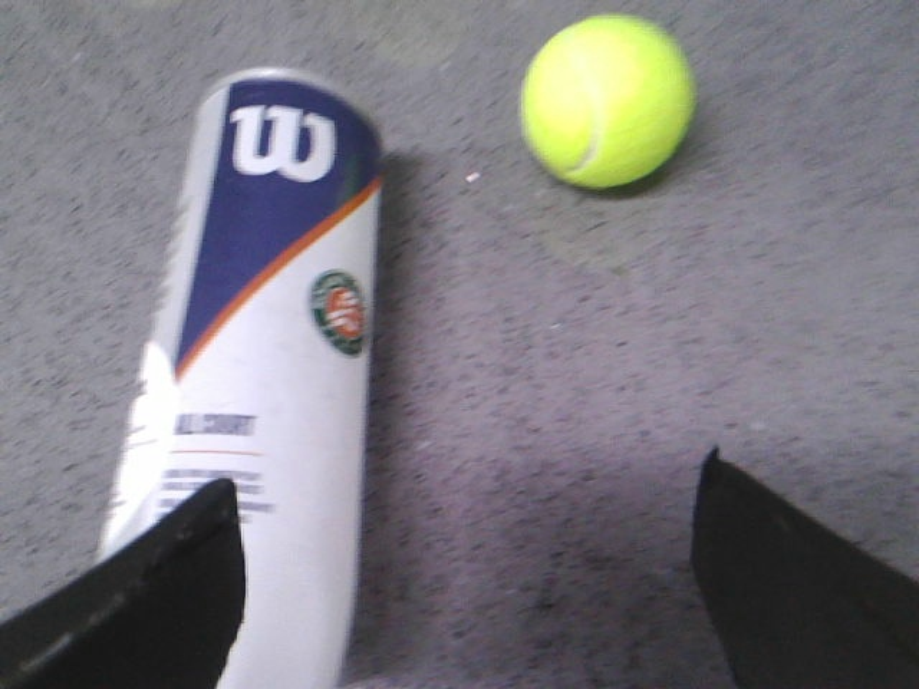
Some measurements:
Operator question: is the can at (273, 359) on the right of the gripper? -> No
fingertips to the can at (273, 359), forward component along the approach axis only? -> ~0.094 meters
